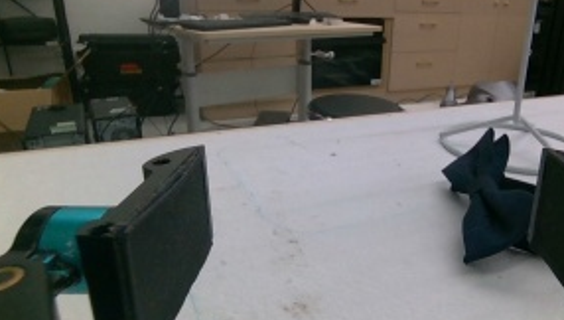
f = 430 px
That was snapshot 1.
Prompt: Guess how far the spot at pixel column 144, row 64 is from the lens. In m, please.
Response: around 2.67 m

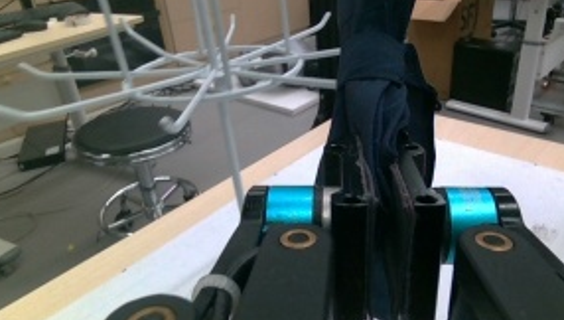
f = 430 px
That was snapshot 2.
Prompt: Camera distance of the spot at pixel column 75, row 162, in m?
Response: around 2.04 m

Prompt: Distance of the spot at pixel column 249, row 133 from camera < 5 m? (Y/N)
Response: Y

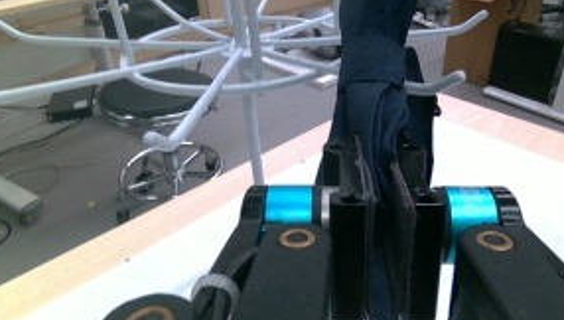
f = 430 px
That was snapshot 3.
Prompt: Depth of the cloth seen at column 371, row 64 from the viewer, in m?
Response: around 0.11 m

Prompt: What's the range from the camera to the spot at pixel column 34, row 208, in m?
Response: around 1.42 m

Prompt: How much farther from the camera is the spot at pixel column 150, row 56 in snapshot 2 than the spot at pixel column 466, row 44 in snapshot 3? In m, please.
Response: 0.69 m

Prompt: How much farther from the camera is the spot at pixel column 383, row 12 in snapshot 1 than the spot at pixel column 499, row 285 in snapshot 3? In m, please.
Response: 2.71 m

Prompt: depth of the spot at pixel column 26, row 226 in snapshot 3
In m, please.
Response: around 1.43 m

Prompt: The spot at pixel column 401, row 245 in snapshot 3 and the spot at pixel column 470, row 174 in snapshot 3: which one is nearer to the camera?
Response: the spot at pixel column 401, row 245 in snapshot 3

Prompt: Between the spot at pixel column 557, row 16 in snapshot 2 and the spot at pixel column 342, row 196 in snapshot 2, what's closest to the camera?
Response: the spot at pixel column 342, row 196 in snapshot 2

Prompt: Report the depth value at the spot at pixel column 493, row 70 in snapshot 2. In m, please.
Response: around 1.99 m

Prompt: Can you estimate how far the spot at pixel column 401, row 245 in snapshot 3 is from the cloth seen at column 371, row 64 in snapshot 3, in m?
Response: around 0.05 m

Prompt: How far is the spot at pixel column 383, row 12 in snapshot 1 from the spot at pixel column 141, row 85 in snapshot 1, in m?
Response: around 1.61 m

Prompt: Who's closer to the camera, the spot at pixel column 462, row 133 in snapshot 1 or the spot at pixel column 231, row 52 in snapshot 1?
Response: the spot at pixel column 462, row 133 in snapshot 1

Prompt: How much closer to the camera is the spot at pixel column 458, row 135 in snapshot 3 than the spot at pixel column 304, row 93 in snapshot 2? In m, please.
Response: 1.89 m

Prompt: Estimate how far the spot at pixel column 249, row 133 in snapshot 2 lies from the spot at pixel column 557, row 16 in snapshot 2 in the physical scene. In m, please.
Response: around 2.06 m

